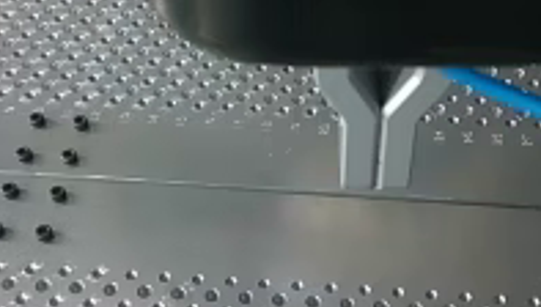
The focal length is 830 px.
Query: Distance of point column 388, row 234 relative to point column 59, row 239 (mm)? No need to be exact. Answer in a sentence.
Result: I get 204 mm.
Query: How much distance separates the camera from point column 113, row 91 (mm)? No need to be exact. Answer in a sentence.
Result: It's about 601 mm away.
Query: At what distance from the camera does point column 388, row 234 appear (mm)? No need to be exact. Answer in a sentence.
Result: Its depth is about 521 mm.
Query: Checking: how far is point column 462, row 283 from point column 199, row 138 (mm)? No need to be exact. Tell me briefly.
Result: About 201 mm apart.
